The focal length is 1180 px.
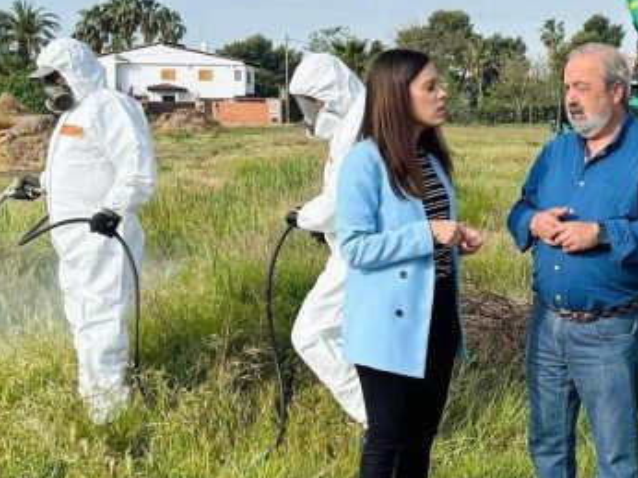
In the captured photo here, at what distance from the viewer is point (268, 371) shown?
5.89 meters

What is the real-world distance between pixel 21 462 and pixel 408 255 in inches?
75.6

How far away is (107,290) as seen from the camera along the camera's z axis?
540 cm

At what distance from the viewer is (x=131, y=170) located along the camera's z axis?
543cm

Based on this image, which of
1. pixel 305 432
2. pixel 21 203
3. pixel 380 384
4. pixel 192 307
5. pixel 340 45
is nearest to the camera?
pixel 380 384

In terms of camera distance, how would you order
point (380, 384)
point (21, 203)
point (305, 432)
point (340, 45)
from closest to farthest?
point (380, 384) < point (305, 432) < point (21, 203) < point (340, 45)

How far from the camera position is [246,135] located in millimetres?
48446

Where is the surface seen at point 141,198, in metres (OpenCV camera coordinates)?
(-0.81, -0.19, 5.42)

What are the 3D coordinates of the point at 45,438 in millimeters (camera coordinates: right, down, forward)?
(-1092, 794, 4778)

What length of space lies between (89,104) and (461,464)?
7.85 ft

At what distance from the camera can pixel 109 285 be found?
5.40 meters

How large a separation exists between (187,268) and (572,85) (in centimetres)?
434

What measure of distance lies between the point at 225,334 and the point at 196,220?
472 cm

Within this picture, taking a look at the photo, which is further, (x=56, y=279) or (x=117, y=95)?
(x=56, y=279)

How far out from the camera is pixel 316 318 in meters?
5.17

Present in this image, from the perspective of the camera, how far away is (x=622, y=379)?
12.5ft

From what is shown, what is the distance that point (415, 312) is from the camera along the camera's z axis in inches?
143

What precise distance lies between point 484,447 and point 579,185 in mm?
1686

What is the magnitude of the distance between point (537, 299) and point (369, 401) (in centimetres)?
76

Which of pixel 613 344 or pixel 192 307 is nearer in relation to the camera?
pixel 613 344

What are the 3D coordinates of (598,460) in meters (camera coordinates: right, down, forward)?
(0.94, 0.74, 3.93)

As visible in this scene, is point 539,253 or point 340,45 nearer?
point 539,253

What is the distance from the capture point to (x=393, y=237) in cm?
359
